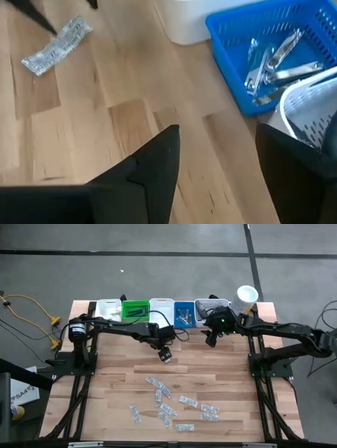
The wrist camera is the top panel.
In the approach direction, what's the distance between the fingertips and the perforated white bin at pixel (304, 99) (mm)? approximately 107 mm
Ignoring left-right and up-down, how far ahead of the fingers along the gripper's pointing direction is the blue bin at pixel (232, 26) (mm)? approximately 181 mm
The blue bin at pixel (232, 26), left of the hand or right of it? right
